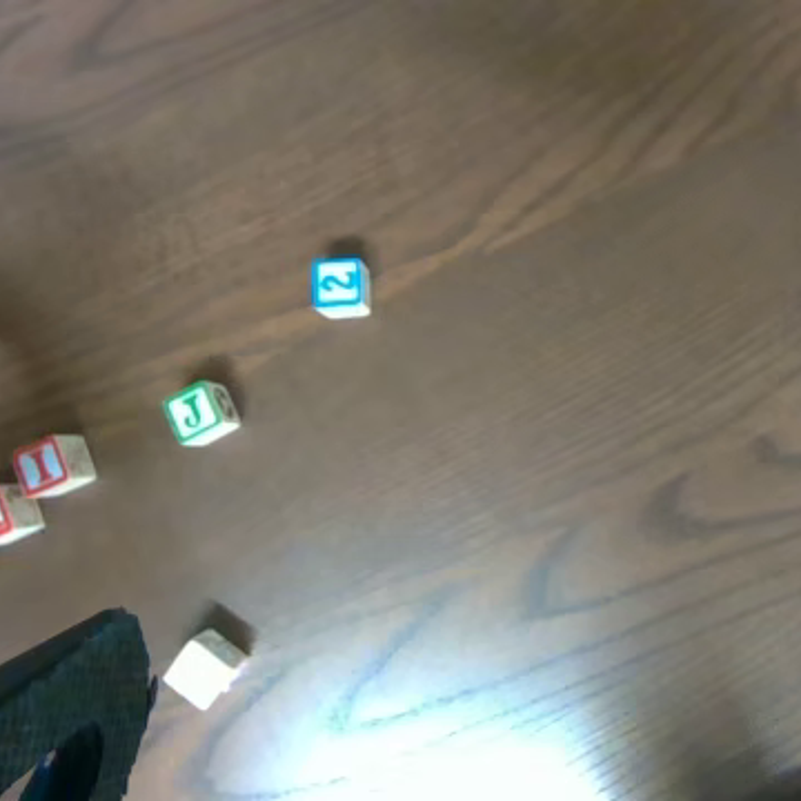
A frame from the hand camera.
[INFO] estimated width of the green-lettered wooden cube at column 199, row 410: 37 mm
